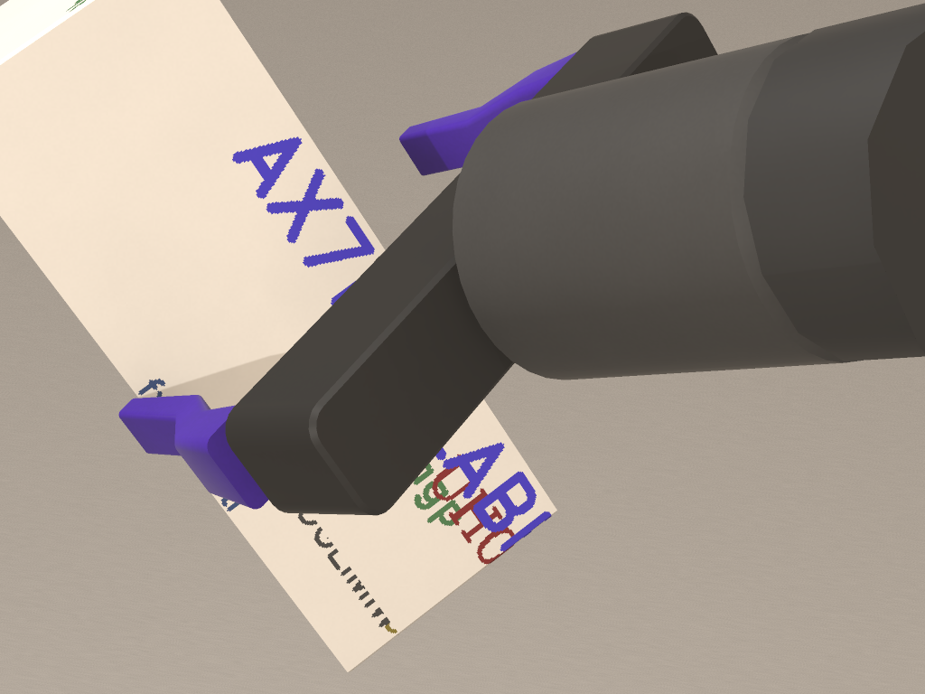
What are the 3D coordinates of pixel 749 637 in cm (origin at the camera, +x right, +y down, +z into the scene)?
(26.4, 26.7, 160.4)

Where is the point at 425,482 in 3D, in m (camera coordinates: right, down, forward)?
(-0.009, 0.033, 0.426)

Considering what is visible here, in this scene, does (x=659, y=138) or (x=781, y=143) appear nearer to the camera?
(x=781, y=143)

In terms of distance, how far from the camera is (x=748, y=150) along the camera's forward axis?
282 millimetres

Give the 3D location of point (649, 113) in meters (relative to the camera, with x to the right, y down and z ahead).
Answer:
(0.032, -0.041, 0.304)

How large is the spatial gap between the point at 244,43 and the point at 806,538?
4.587ft

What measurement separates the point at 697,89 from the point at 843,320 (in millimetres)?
48

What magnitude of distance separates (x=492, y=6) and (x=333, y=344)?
2341 mm

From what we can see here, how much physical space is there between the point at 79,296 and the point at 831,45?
183mm

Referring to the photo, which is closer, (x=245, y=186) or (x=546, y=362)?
(x=546, y=362)

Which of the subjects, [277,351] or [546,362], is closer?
[546,362]

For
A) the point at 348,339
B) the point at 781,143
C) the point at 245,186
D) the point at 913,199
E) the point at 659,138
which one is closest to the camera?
the point at 913,199

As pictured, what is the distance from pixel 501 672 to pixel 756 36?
127.2 centimetres

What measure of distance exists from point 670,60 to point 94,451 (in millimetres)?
1515

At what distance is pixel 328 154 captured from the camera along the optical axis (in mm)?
2291

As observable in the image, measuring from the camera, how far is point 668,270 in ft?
0.977

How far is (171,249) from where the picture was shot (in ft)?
1.284

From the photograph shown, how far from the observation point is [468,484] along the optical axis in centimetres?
43.0

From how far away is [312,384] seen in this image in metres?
0.326

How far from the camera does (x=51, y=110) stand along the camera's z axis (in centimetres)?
37.5

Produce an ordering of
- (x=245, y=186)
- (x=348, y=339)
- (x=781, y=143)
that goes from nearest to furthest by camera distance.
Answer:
(x=781, y=143)
(x=348, y=339)
(x=245, y=186)

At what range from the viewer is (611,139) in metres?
0.308

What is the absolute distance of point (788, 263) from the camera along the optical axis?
27.9cm
